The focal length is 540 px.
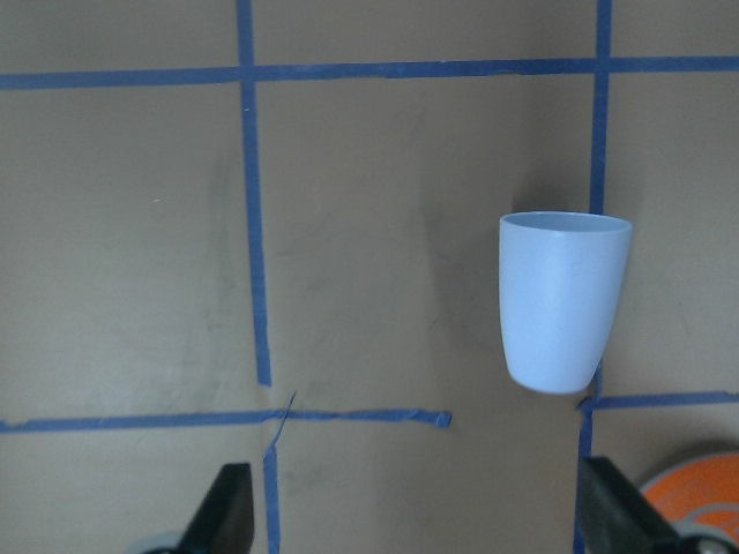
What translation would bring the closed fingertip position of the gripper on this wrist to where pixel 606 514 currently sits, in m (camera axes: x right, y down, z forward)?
(0.044, -0.002, -0.034)

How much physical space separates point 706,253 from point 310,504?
346mm

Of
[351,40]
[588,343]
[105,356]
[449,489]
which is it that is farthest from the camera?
[449,489]

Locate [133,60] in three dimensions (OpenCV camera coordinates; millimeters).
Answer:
(-157, -143, 353)

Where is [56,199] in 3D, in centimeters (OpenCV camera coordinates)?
(-21.6, -5.3, 36.6)

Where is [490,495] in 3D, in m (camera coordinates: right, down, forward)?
(0.091, 0.168, 0.412)

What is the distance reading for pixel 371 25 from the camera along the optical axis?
13.90 inches

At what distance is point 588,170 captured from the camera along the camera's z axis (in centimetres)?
37.2

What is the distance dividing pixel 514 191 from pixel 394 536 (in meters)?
0.276

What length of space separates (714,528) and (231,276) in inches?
14.46

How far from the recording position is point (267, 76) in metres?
0.357

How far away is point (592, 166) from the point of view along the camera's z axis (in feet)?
1.221

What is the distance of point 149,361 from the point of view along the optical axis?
38.7cm

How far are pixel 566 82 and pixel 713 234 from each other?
153 millimetres

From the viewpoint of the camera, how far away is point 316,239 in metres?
0.375

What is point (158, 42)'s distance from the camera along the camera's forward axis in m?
0.352

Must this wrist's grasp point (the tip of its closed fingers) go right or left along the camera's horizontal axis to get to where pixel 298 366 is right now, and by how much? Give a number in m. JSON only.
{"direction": "left", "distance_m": 0.065}

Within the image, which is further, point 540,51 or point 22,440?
point 22,440

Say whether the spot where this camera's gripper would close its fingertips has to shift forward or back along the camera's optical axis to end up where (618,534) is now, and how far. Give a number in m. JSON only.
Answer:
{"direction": "back", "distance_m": 0.040}

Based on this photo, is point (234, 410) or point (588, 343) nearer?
point (588, 343)

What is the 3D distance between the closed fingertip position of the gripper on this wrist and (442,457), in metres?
0.261

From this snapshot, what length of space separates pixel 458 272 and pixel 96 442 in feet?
0.964

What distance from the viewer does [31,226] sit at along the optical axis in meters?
0.369

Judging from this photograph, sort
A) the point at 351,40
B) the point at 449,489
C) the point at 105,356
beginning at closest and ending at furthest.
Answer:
the point at 351,40 → the point at 105,356 → the point at 449,489

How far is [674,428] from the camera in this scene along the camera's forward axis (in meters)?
0.405

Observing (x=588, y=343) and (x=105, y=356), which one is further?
(x=105, y=356)

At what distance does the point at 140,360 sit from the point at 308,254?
14.5 centimetres
